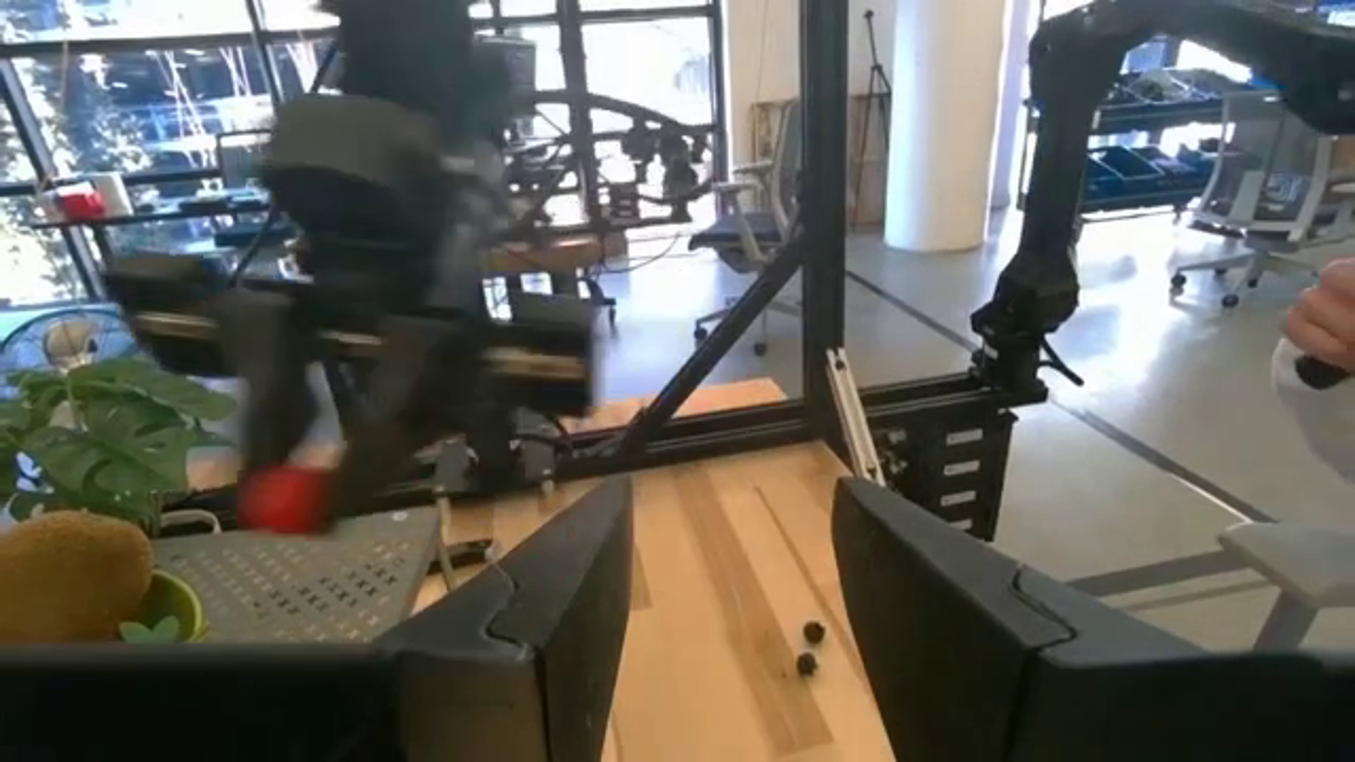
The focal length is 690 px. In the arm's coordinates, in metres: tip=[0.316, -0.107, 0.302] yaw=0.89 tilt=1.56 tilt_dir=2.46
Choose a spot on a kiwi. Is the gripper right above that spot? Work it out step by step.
Kiwi: at (75, 572)
Spot straight below the gripper: below the picture
Gap right in the picture ≈ -0.237 m
Gap up in the picture ≈ 0.109 m
Picture right, in the arm's axes = (cos(yaw), sin(yaw)) = (cos(0.89), sin(0.89)) = (0.629, 0.777)
Picture up, in the arm's axes = (-sin(yaw), cos(yaw)) = (-0.777, 0.629)
Move = gap right × picture right + gap up × picture up = -0.237 × (0.629, 0.777) + 0.109 × (-0.777, 0.629) = (-0.234, -0.116) m
New position = tip + move = (0.316, -0.107) + (-0.234, -0.116) = (0.082, -0.223) m
Distance to move = √((-0.234)² + (-0.116)²) = 0.261 m
Lined up (within 0.02 m)? 0.261 ≥ 0.02, so no
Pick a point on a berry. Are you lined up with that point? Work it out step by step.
Berry: at (282, 498)
Spot straight below the gripper: below the picture
Gap right in the picture ≈ -0.138 m
Gap up in the picture ≈ 0.091 m
Picture right, in the arm's axes = (cos(yaw), sin(yaw)) = (cos(0.89), sin(0.89)) = (0.629, 0.777)
Picture up, in the arm's axes = (-sin(yaw), cos(yaw)) = (-0.777, 0.629)
Move = gap right × picture right + gap up × picture up = -0.138 × (0.629, 0.777) + 0.091 × (-0.777, 0.629) = (-0.158, -0.050) m
New position = tip + move = (0.316, -0.107) + (-0.158, -0.050) = (0.158, -0.157) m
Distance to move = √((-0.158)² + (-0.050)²) = 0.166 m
Lined up (within 0.02 m)? 0.166 ≥ 0.02, so no
